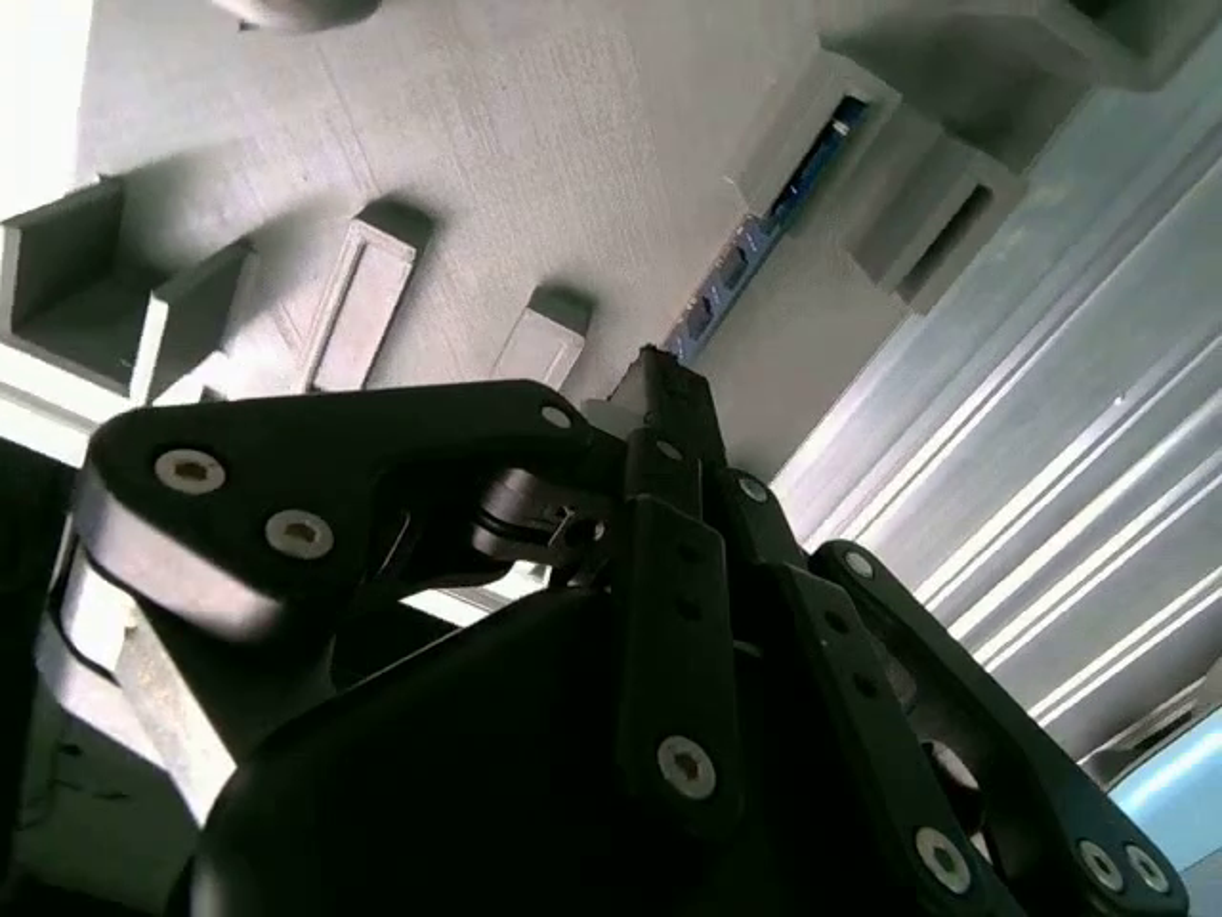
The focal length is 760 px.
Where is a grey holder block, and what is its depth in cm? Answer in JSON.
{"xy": [388, 234], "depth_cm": 18.3}
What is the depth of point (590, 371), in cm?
21.3
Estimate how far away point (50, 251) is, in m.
0.174
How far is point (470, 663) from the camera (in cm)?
7.5
